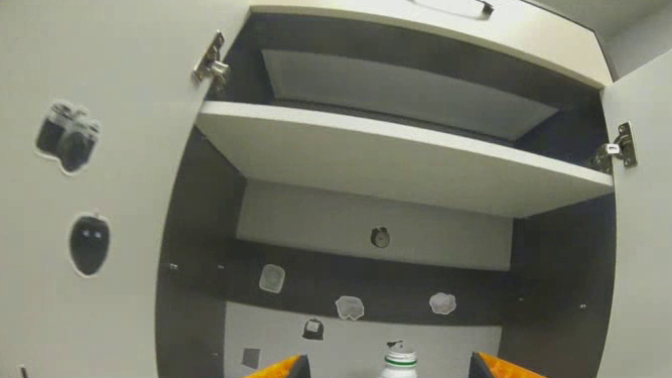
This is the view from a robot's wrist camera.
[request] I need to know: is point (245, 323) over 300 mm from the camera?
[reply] Yes
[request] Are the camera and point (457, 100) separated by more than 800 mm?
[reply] No
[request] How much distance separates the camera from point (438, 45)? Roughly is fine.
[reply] ~347 mm
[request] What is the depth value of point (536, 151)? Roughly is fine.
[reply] ~465 mm
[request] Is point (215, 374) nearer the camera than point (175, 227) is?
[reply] No
